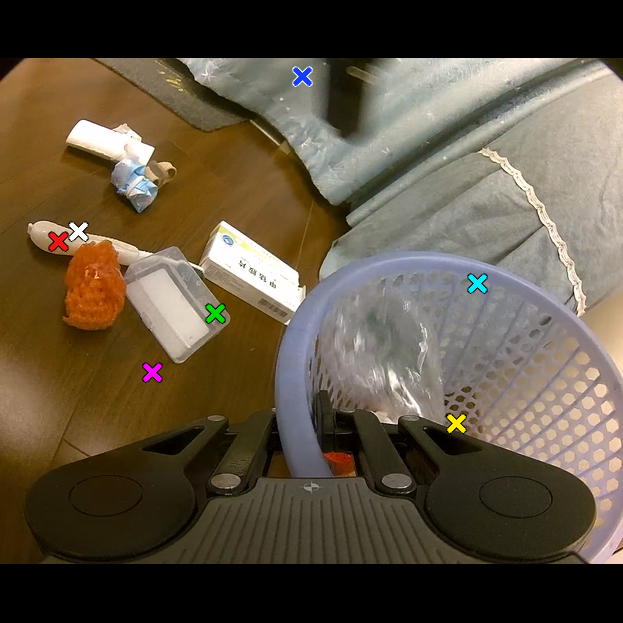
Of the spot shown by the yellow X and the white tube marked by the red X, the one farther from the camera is the spot shown by the yellow X.
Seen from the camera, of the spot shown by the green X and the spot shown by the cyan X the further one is the spot shown by the green X.
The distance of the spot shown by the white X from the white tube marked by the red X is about three centimetres.
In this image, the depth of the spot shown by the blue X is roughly fifty-three centimetres.
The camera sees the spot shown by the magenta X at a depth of nineteen centimetres.
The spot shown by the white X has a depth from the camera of nineteen centimetres.
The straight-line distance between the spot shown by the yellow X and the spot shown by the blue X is seventy-seven centimetres.
